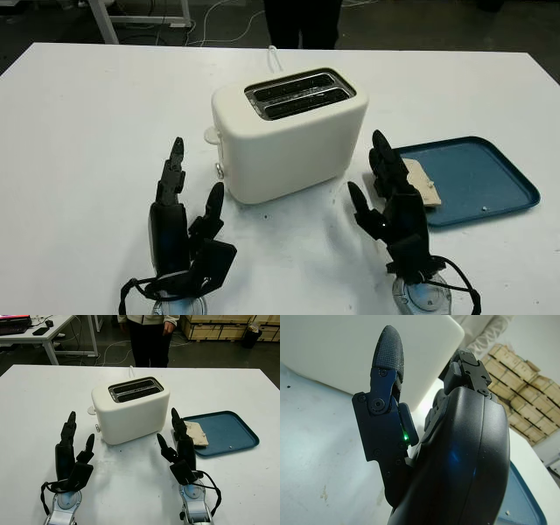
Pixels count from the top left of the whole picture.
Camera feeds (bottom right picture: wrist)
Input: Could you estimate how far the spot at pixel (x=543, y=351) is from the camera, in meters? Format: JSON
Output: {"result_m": 2.71}
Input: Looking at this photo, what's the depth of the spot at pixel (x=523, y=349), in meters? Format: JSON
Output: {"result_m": 2.89}
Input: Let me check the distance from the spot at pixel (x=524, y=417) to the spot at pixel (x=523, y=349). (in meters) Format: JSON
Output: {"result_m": 1.54}
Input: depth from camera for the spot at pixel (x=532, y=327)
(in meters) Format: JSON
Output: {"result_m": 2.65}
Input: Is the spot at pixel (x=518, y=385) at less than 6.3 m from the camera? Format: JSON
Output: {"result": true}
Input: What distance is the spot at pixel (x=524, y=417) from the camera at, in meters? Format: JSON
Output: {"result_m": 3.08}
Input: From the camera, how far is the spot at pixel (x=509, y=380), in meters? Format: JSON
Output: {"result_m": 3.20}
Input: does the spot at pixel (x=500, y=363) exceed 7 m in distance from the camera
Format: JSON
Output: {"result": false}
